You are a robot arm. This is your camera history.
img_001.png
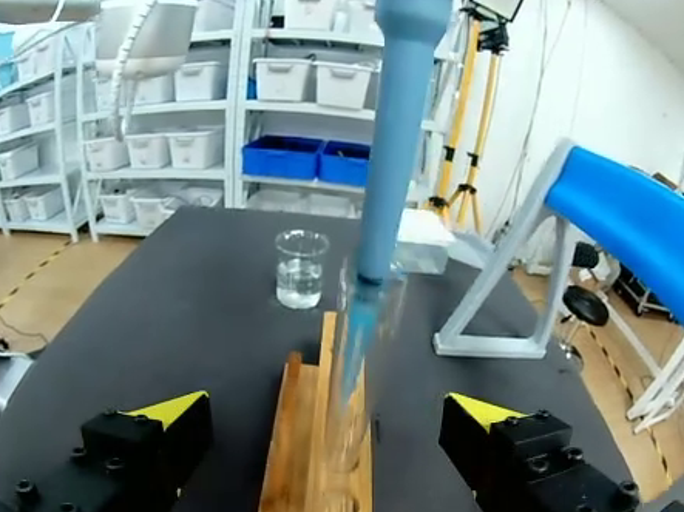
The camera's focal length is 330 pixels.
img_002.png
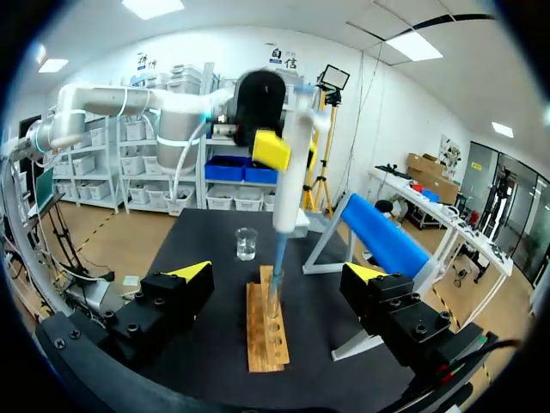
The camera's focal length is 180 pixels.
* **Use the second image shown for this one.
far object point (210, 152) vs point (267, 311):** point (210, 152)
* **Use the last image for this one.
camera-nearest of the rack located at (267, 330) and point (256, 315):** the rack located at (267, 330)
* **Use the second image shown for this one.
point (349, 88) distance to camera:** 83.1 inches
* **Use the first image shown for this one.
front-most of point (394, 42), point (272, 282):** point (394, 42)
